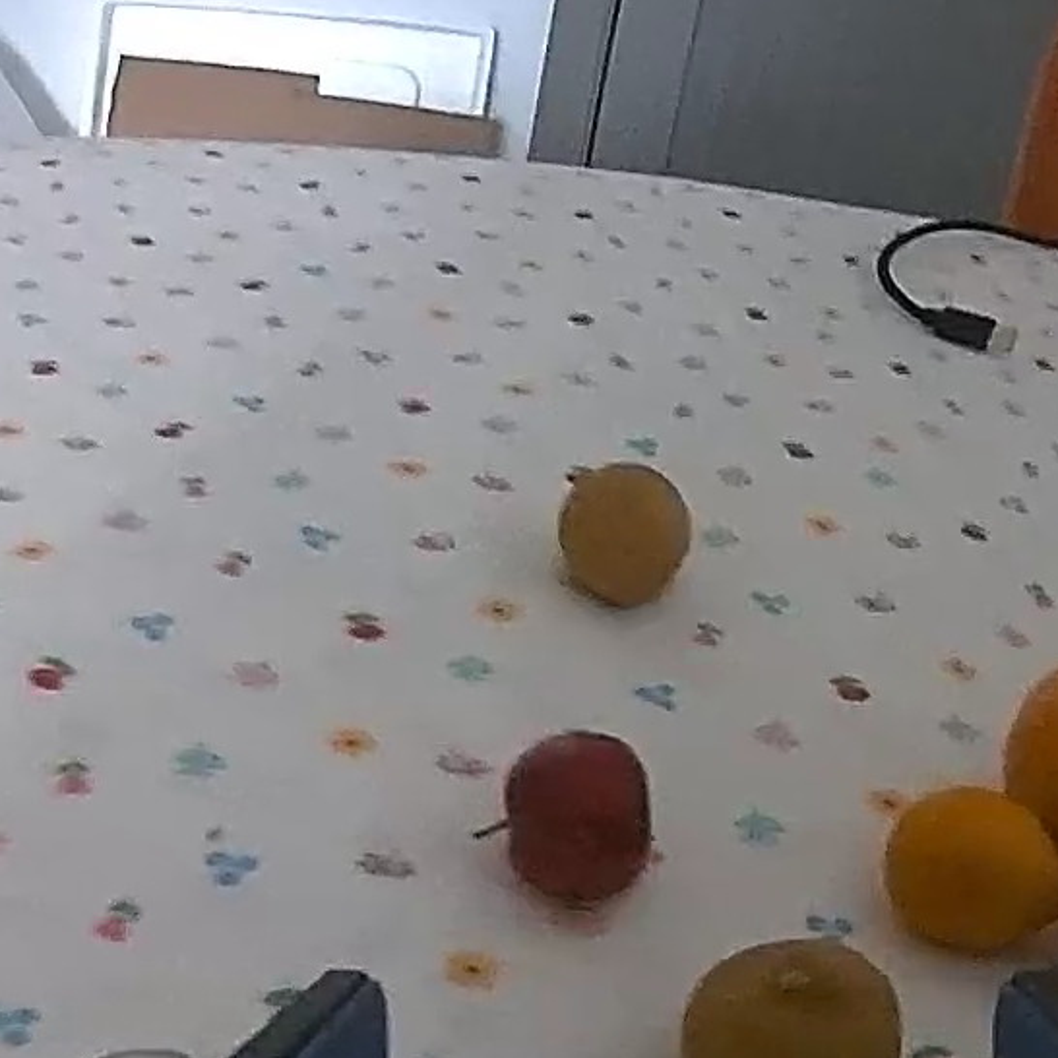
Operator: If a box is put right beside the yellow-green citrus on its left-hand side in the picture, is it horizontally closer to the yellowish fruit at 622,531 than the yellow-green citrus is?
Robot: Yes
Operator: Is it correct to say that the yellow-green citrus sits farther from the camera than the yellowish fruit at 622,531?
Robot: No
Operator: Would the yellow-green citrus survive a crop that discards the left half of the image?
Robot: Yes
